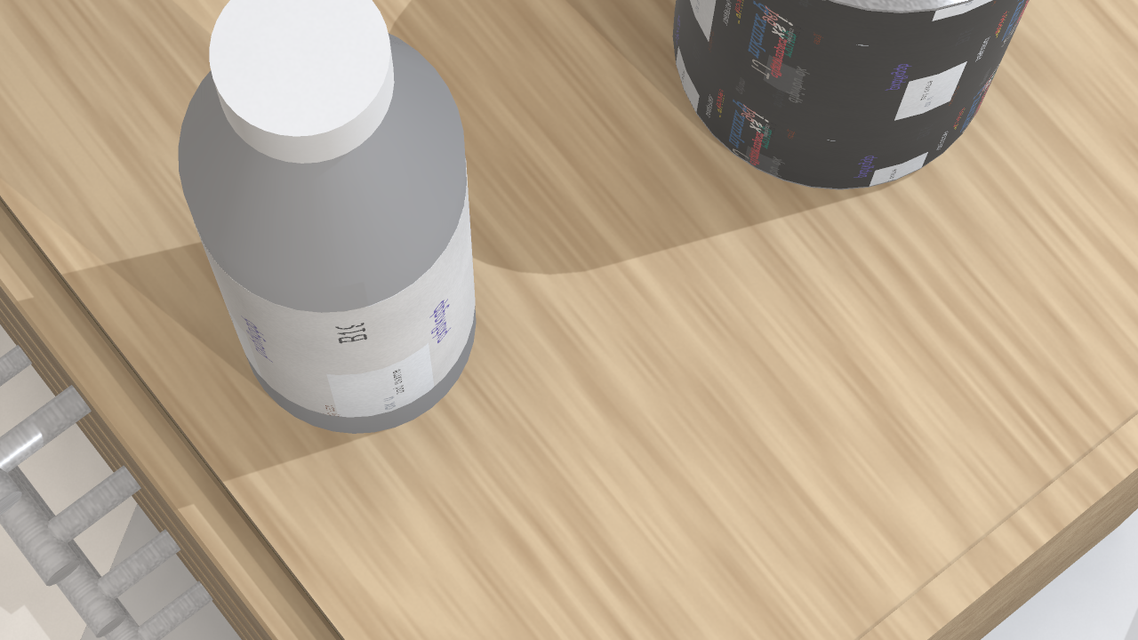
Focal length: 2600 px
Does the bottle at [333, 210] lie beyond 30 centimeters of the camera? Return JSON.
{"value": true}

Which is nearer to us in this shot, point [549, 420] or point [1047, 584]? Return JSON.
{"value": "point [549, 420]"}

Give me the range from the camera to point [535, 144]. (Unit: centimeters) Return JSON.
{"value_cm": 59.5}

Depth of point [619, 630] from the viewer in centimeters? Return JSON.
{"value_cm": 56.3}

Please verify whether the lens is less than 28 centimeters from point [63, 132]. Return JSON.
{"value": false}

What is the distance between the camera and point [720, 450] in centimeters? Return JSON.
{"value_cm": 57.5}

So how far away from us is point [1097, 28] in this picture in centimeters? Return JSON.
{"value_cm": 60.5}

